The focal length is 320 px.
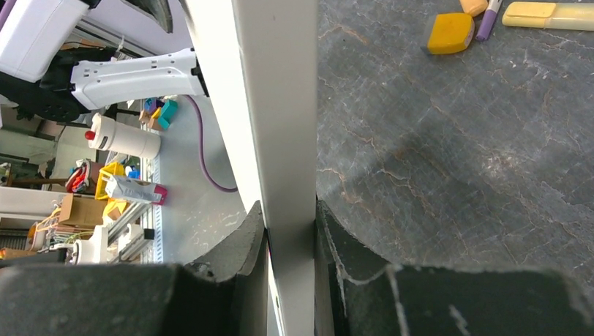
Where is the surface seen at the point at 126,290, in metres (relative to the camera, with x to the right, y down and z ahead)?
(-0.018, 0.013, 0.032)

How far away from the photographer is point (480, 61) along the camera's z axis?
14.01 inches

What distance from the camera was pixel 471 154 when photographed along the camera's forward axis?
0.341 m

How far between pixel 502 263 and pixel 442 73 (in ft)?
0.733

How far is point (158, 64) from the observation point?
0.489 metres

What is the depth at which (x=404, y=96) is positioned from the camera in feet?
1.351

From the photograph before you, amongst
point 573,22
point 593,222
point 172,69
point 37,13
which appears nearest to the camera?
point 593,222

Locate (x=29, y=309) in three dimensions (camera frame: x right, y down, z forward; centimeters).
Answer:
(-2.7, 1.4, 3.1)

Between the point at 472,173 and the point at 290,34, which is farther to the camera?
the point at 472,173

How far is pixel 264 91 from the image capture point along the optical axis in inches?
3.36

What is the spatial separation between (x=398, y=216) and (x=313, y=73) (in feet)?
1.083

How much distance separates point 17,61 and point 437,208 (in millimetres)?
555

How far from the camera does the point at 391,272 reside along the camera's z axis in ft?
0.135

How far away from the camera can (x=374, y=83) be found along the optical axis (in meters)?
0.449

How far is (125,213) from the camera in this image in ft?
2.939

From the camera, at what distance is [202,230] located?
2.159 ft

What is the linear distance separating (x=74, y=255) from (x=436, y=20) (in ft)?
3.508

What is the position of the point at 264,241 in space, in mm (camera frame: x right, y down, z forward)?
(-12, 26, 112)

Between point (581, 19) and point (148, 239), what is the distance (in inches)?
34.47

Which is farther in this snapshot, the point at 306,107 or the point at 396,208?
the point at 396,208

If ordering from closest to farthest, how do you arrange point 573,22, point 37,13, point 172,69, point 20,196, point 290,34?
point 290,34, point 573,22, point 37,13, point 172,69, point 20,196

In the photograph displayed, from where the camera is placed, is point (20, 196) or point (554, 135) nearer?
point (554, 135)

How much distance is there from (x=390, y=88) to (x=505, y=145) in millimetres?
163
